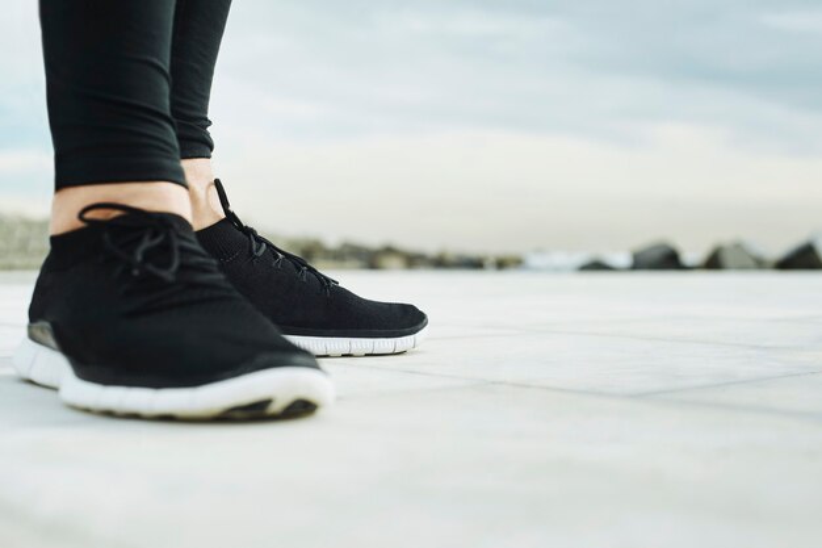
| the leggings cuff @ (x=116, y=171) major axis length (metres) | 0.10 |
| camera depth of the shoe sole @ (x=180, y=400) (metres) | 1.15 |
